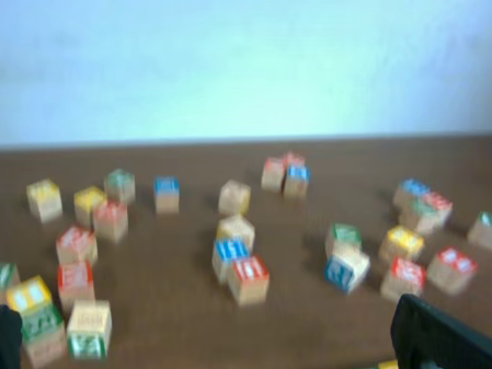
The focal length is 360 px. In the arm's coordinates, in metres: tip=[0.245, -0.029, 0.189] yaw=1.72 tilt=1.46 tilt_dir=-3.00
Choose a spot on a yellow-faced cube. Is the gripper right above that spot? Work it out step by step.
Yellow-faced cube: at (43, 191)
Spot straight below the gripper: below the picture
Offset right in the picture ≈ -0.180 m
Offset up in the picture ≈ 0.311 m
Picture right, in the arm's axes = (cos(yaw), sin(yaw)) = (cos(1.72), sin(1.72)) = (-0.149, 0.989)
Picture up, in the arm's axes = (-sin(yaw), cos(yaw)) = (-0.989, -0.149)
Move = offset right × picture right + offset up × picture up = -0.180 × (-0.149, 0.989) + 0.311 × (-0.989, -0.149) = (-0.281, -0.224) m
Goal = tip + move = (0.245, -0.029) + (-0.281, -0.224) = (-0.036, -0.253) m
Distance to move = √((-0.281)² + (-0.224)²) = 0.359 m
Lined up (within 0.02 m)? 0.359 ≥ 0.02, so no
